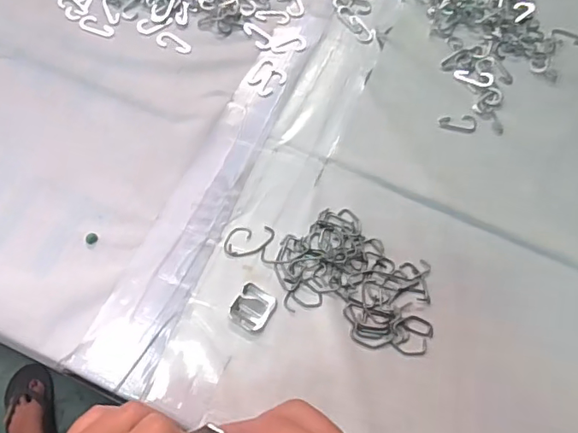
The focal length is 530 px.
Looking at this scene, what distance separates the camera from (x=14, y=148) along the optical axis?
44.9 cm

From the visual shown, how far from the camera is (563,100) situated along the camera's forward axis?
1.896 ft

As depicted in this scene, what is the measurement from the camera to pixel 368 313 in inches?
17.26

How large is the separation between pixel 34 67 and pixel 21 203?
5.92 inches

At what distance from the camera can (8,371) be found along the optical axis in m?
1.108

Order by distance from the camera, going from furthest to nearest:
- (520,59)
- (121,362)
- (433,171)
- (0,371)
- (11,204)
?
(0,371)
(520,59)
(433,171)
(11,204)
(121,362)

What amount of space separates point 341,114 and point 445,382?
0.257 meters

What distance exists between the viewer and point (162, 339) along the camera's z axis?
402mm

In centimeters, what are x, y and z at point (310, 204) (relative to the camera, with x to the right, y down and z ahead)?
(1.7, -1.1, 47.3)

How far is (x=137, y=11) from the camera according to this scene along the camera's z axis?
1.757 feet

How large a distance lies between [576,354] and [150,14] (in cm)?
50.0

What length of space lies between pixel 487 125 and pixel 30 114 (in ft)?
1.443

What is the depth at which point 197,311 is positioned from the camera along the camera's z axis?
0.415 meters

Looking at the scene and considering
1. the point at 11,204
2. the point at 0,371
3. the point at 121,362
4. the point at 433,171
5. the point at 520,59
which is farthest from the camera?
the point at 0,371

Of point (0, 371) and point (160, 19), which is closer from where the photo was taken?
point (160, 19)

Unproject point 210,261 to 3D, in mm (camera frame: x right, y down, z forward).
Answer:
(-67, 38, 434)

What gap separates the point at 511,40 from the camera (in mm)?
592

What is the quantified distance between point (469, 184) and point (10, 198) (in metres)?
0.417

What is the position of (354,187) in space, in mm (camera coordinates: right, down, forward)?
(57, -27, 489)

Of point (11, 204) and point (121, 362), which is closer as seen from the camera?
point (121, 362)

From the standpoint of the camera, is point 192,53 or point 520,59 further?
point 520,59

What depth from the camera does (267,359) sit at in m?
0.407

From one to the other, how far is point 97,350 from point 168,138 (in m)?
0.200
